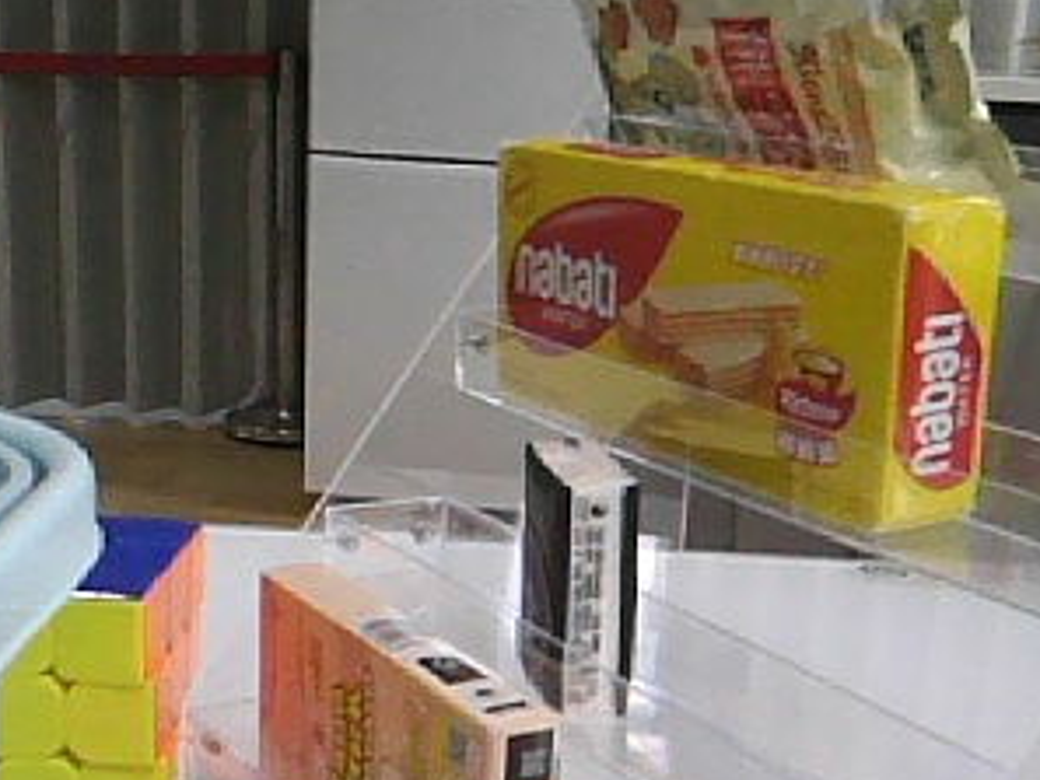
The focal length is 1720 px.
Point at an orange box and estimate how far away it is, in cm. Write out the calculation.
Location: (782, 330)
Edges: (720, 472), (760, 170)
Apparent span = √((760 - 720)² + (472 - 170)²) = 305 px
Physical span ≈ 9.1 cm
Depth = focal length · physical span / apparent span = 1720 · 9.1 / 305 = 51.3 cm
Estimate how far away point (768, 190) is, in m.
0.491
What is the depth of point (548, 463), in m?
0.523
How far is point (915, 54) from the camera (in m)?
0.507
